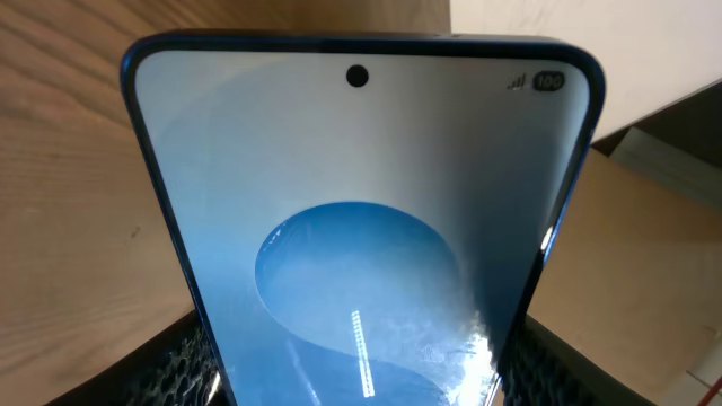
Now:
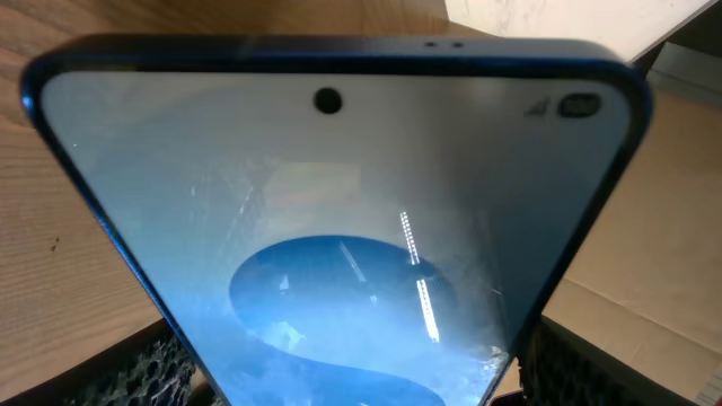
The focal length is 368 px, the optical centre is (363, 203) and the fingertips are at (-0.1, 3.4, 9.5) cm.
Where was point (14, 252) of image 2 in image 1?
[100, 239]
